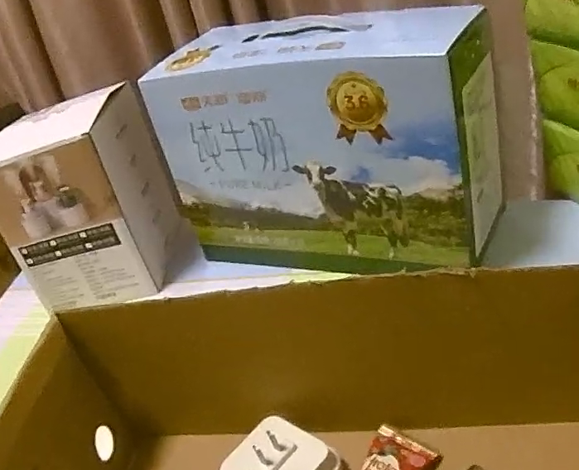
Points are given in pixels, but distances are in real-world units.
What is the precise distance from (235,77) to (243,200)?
0.119m

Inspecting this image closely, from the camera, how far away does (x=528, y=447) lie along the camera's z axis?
13.79 inches

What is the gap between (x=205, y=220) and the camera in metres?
0.590

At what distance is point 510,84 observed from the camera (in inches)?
41.36

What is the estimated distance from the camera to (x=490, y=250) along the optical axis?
524 millimetres

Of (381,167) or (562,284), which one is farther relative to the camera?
(381,167)

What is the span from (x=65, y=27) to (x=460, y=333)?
143.2 centimetres

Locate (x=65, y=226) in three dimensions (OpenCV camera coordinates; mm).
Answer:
(-209, -15, 560)

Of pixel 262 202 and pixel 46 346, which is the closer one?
pixel 46 346

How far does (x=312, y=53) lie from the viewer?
1.481 feet

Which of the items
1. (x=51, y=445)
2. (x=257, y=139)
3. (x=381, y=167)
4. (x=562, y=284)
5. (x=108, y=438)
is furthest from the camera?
(x=257, y=139)

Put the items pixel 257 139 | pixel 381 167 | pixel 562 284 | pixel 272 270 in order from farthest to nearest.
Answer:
1. pixel 272 270
2. pixel 257 139
3. pixel 381 167
4. pixel 562 284

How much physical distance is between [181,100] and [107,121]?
0.082 meters

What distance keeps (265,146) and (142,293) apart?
203 millimetres

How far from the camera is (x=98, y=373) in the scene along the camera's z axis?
0.408 m

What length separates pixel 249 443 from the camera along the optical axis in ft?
1.234

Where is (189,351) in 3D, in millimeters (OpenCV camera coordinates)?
(-63, 71, 379)

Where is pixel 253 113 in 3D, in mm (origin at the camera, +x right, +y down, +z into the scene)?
(-29, -97, 492)

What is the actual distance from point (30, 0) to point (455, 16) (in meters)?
1.341

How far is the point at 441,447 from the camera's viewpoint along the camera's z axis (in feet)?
1.212

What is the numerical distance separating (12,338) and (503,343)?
50.6 centimetres

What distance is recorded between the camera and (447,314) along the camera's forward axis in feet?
1.063

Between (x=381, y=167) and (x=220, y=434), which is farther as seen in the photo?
(x=381, y=167)
